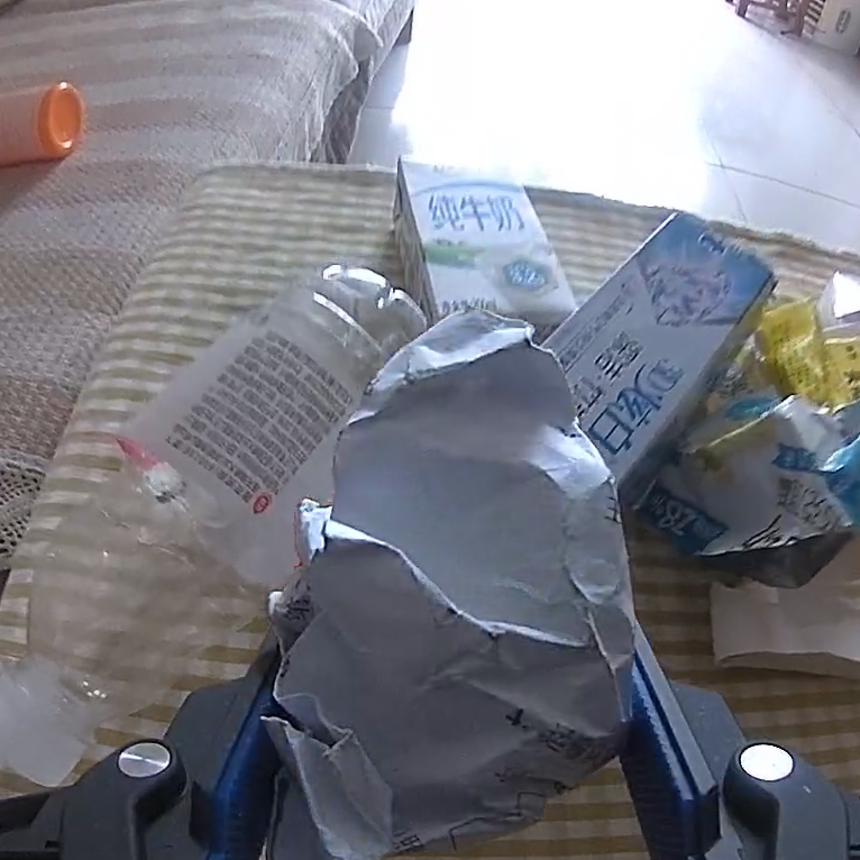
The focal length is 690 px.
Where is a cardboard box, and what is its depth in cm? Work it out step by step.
Pixel: (652, 339)
Opposite edges: (582, 306), (708, 389)
Span in pixels = sqrt((708 - 582)**2 + (389 - 306)**2) = 151 px
Actual span ~ 5.0 cm
Depth = focal length * actual span / span in pixels = 690 * 5.0 / 151 = 22.8 cm
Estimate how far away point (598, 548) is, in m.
0.092
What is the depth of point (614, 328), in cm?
22.1
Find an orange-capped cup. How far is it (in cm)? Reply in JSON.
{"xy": [21, 126], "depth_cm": 39.6}
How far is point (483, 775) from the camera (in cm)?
8.7
